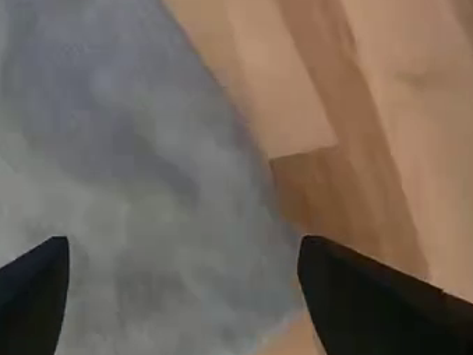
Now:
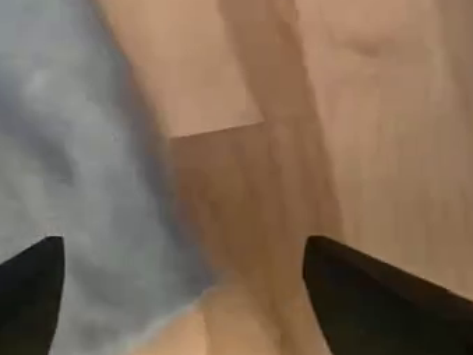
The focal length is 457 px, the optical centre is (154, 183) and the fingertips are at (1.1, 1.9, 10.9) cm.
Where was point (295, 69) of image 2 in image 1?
[362, 96]
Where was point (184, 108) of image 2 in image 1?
[277, 134]
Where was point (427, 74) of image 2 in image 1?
[469, 98]
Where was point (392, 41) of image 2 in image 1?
[435, 71]
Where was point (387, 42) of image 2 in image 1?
[431, 73]
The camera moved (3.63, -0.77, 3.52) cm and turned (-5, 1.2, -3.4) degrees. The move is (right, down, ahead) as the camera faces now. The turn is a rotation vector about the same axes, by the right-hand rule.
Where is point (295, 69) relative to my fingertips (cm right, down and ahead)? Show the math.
In image 1: (362, 96)
Lens distortion: small
Corrected for the turn = (362, 96) rotated by (5, -1.2, 3.4) degrees = (360, 67)
Disparity in x = 360 − 295 = 65 px
Pixels from centre = 360 − 154 = 206 px
Depth = (focal length × move right − pixels from centre × move ahead) / disparity = (457 × 3.63 − 206 × 3.52) / 65 = (1658.91 − 725.12) / 65 = 933.79 / 65 = 14.4 cm
Right of the camera = (x − centre x) × depth / focal length = (295 − 154) × 14.4 / 457 = 4.4 cm
Down from the camera = (y − centre y) × depth / focal length = (69 − 183) × 14.4 / 457 = -3.6 cm
Offset = (right, down, depth) − fingertips = (4.4, -3.6, 14.4) − (1.1, 1.9, 10.9) = (3.3, -5.5, 3.5) cm
Is that point where the fingertips would close? no
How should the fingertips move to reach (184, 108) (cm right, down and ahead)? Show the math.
In image 1: (277, 134)
Lens distortion: small
Corrected for the turn = (277, 134) rotated by (5, -1.2, 3.4) degrees = (272, 101)
Disparity in x = 272 − 184 = 88 px
Pixels from centre = 272 − 154 = 118 px
Depth = (focal length × move right − pixels from centre × move ahead) / disparity = (457 × 3.63 − 118 × 3.52) / 88 = (1658.91 − 415.36) / 88 = 1243.55 / 88 = 14.1 cm
Right of the camera = (x − centre x) × depth / focal length = (184 − 154) × 14.1 / 457 = 0.9 cm
Down from the camera = (y − centre y) × depth / focal length = (108 − 183) × 14.1 / 457 = -2.3 cm
Offset = (right, down, depth) − fingertips = (0.9, -2.3, 14.1) − (1.1, 1.9, 10.9) = (-0.2, -4.2, 3.2) cm
Is that point where the fingertips would close? no
